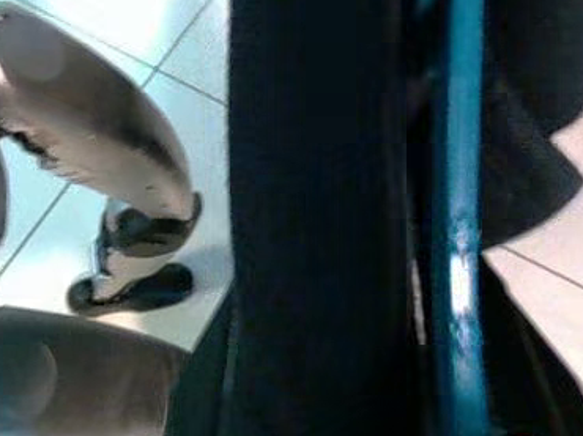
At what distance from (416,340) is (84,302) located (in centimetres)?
83.6

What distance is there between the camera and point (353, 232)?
0.07m

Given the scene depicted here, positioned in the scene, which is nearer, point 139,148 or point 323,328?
point 323,328

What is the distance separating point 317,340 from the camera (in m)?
0.07

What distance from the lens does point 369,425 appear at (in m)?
0.07

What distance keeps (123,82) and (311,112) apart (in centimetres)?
44.6

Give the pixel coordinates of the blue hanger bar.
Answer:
(456,265)

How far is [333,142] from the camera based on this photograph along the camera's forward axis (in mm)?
65

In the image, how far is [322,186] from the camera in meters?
0.07

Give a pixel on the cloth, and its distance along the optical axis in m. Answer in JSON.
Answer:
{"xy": [322, 186], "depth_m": 0.065}

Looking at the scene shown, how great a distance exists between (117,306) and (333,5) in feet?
2.75

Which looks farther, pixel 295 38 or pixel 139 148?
pixel 139 148

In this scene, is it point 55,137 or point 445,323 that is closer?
point 445,323

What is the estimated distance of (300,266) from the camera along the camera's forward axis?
0.07 metres

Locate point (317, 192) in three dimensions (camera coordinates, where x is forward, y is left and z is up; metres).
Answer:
(0.066, -0.003, 0.003)

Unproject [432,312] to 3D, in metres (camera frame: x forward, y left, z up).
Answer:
(0.069, -0.015, -0.010)

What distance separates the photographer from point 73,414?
366 millimetres

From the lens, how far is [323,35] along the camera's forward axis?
63mm
